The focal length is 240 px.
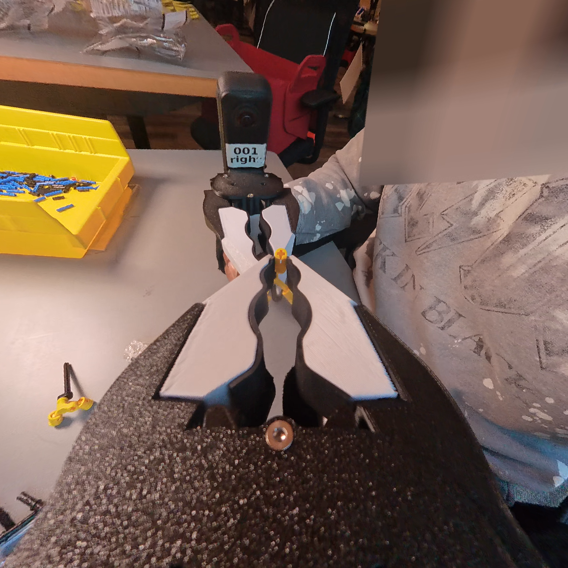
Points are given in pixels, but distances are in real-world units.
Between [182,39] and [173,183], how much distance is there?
1.027 ft

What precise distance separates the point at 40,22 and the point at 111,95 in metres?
0.186

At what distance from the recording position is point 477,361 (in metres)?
0.243

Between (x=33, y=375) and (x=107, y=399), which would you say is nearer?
(x=107, y=399)

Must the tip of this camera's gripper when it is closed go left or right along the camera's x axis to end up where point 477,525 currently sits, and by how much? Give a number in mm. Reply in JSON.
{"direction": "right", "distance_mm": 33}

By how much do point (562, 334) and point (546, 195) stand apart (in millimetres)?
107

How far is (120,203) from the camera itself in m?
0.412

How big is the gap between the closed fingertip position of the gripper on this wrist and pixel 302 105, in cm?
106.8

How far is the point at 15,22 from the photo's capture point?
428 mm

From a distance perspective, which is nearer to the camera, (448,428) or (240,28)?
(448,428)

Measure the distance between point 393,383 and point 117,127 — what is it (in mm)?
2423

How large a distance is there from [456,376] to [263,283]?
0.884 ft

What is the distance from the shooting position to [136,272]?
0.339 metres

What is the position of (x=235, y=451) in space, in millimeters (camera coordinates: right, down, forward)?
(-10, 35, 49)

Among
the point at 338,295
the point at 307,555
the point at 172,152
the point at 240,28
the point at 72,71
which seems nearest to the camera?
the point at 307,555

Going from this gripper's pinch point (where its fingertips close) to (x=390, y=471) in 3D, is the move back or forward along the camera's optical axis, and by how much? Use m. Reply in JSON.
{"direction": "back", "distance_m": 0.106}

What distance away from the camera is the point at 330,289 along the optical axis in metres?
0.105

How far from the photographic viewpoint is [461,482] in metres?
0.048

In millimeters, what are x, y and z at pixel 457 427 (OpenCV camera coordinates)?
(42, 35, 58)

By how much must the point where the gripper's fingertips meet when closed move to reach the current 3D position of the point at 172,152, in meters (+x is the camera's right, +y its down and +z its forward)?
(-0.258, -0.288, 0.397)

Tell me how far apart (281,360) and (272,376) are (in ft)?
0.074

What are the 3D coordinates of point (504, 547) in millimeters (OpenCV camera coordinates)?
(37, 44, 40)

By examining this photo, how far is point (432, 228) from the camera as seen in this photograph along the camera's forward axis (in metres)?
0.266

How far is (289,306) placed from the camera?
346mm

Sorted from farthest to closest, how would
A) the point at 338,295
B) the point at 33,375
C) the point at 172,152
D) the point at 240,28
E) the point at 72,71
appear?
1. the point at 240,28
2. the point at 172,152
3. the point at 72,71
4. the point at 33,375
5. the point at 338,295

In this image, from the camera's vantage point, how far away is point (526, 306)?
196 mm
